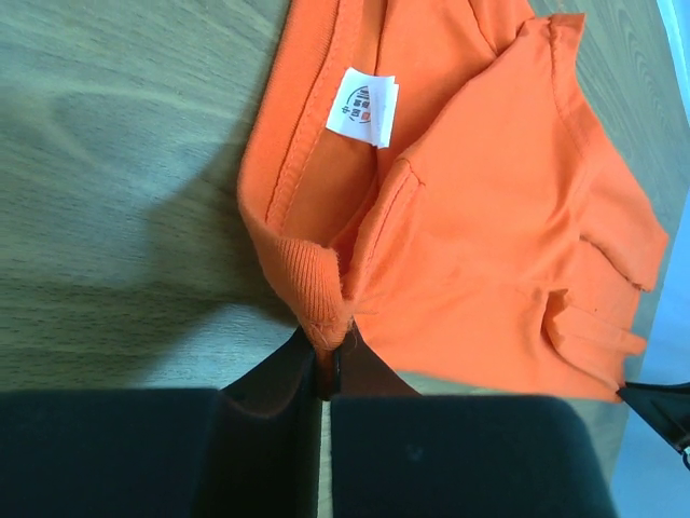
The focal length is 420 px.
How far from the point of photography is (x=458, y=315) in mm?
247

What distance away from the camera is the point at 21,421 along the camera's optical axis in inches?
1.26

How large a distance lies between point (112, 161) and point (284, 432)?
101 mm

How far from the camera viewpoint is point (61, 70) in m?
0.106

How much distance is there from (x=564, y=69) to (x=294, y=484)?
12.16 inches

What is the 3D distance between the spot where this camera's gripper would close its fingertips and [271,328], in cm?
3.1

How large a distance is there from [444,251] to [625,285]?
1.365ft

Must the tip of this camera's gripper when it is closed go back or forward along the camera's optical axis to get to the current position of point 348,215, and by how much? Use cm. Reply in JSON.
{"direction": "forward", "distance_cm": 3.0}

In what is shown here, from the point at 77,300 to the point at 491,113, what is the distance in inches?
8.46

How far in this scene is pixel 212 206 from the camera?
140 mm

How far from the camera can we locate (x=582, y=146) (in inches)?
12.15

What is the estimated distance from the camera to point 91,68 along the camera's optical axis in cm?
11.0

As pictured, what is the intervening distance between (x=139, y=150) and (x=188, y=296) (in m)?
0.048

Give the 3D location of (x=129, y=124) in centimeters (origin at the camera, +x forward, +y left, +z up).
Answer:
(11.9, 6.2, 4.0)

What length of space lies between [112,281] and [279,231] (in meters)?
0.058

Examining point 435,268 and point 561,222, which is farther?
point 561,222

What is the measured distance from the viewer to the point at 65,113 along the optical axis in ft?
0.355

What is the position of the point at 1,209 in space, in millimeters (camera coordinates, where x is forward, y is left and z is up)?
(103, 86, 14)

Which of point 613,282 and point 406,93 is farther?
point 613,282

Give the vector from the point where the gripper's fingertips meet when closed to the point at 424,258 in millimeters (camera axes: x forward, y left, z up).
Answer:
(56, -43, 19)

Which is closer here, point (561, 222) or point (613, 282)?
point (561, 222)

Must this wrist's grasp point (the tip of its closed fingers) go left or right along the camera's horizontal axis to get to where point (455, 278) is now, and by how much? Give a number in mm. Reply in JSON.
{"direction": "right", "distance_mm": 64}

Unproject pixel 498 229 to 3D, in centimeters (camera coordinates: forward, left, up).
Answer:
(25.6, -9.1, 2.2)

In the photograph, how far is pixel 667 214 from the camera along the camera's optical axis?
629 mm

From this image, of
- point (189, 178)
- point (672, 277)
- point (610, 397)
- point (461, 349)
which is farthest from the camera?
point (672, 277)

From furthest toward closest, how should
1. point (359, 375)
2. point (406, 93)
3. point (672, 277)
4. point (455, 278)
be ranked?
point (672, 277) > point (455, 278) > point (406, 93) > point (359, 375)

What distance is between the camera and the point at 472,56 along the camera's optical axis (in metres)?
0.219
